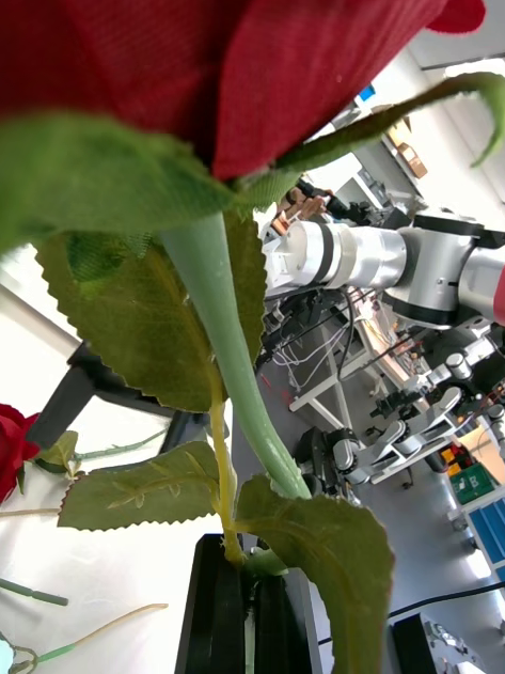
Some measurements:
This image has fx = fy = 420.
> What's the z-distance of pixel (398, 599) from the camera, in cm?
242.0 cm.
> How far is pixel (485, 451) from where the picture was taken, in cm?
Looks like 448.2 cm.
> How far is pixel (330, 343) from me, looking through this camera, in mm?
That's 3759 mm.
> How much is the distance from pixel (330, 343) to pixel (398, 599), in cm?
200.4 cm or so.
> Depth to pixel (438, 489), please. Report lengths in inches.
Roughly 176.0 in from the viewpoint.
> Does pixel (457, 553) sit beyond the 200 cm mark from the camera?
Yes
